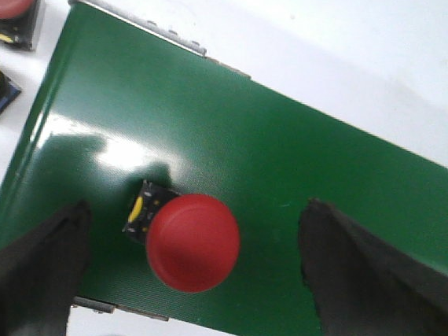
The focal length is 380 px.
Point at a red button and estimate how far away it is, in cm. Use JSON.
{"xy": [193, 237], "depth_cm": 14.9}
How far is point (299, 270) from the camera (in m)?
0.247
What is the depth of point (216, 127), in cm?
23.3
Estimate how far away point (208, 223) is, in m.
0.151
